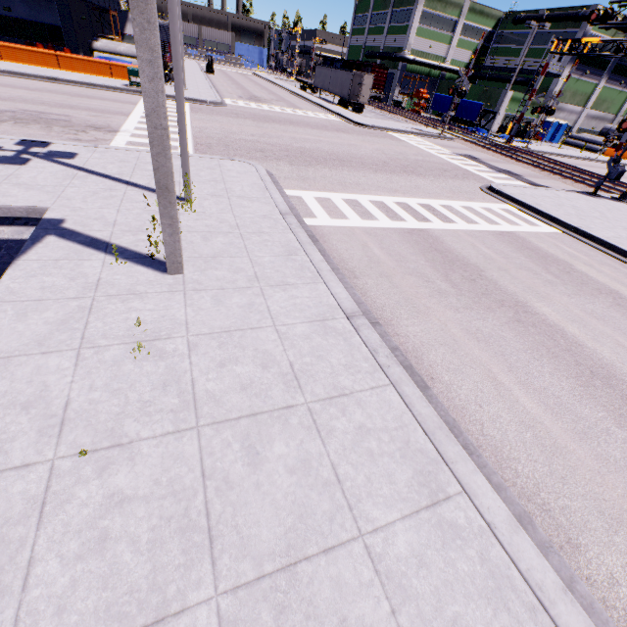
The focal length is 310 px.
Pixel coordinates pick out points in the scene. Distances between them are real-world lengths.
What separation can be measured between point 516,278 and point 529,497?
6189mm

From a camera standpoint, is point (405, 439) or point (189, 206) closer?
point (405, 439)

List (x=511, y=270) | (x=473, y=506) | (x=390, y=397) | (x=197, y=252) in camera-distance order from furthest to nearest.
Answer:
1. (x=511, y=270)
2. (x=197, y=252)
3. (x=390, y=397)
4. (x=473, y=506)

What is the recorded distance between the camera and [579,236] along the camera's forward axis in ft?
39.0

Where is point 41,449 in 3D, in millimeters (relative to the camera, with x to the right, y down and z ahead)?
(-2551, 1273, 2941)

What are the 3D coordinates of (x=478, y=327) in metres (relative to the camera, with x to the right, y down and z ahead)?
(3.24, 0.28, 6.16)

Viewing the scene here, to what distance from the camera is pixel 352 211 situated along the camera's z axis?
1024 centimetres

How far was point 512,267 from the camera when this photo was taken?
873 cm

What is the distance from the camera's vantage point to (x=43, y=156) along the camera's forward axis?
885 centimetres

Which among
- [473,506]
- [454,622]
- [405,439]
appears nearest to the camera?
[454,622]

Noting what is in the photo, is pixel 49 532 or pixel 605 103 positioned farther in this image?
pixel 605 103

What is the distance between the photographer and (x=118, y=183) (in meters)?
8.19

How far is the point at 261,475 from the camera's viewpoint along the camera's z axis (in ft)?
10.1

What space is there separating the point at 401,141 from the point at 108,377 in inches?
1056

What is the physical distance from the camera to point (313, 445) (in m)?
3.41

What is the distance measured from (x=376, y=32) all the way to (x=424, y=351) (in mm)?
74371

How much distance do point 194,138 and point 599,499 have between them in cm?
1725

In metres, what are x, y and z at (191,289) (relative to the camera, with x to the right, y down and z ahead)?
(-2.02, -0.40, 5.20)

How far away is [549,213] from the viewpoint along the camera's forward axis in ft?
43.0

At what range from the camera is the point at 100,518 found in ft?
8.54

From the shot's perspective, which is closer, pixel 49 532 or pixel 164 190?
pixel 49 532

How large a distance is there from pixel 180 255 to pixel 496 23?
241 ft

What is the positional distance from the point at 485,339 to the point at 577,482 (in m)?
2.58
